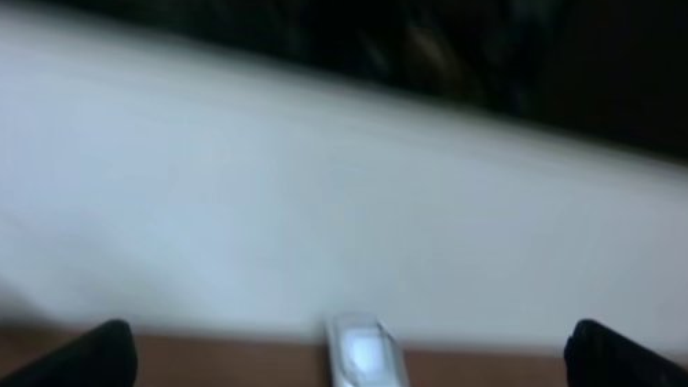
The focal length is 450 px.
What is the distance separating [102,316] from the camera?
60.4 cm

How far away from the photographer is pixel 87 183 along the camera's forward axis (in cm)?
49.7

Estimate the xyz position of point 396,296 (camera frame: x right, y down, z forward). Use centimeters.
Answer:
(8.2, 15.9, 69.1)

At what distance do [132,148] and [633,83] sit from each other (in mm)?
640

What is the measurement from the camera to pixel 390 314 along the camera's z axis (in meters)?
0.710

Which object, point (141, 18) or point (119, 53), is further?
point (141, 18)

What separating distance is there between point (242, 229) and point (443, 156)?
0.269 meters

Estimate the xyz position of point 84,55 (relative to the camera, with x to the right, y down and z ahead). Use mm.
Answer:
(-251, -133, 429)

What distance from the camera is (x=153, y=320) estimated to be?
24.56 inches

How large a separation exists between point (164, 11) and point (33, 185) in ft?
0.778

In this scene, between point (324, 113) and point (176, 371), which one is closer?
point (324, 113)

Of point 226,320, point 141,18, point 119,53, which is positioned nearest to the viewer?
point 119,53

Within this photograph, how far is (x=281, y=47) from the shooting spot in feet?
1.655

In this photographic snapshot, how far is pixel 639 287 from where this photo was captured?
0.797 metres

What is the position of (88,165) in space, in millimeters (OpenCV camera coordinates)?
(-278, -30, 486)

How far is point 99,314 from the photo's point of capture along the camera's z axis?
603mm

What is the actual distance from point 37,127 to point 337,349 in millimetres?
429

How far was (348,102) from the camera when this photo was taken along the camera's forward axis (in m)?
0.506

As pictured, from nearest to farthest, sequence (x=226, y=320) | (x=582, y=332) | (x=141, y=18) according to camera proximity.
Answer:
(x=582, y=332) → (x=141, y=18) → (x=226, y=320)

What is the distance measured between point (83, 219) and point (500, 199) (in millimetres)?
530

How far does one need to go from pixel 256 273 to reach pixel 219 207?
119 mm

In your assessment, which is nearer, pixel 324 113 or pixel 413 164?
pixel 324 113

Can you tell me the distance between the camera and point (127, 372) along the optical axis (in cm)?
9.3
